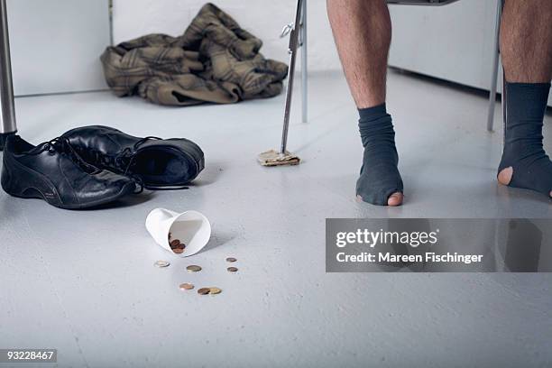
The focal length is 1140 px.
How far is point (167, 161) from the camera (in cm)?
214.7
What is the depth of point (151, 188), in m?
2.10
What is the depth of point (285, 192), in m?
2.10
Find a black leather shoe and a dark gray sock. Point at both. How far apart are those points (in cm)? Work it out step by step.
Black leather shoe: at (140, 156), depth ≈ 214.0 cm
Dark gray sock: at (527, 137), depth ≈ 210.1 cm
Gap in the image plane ≈ 72.1 cm
Depth gap = 214.0 - 210.1 = 3.9 cm
Straight-line distance = √(gap in the image plane² + depth gap²) = √(72.1² + 3.9²) = 72.2 cm
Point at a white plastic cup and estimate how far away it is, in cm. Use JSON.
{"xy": [179, 229], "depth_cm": 183.9}
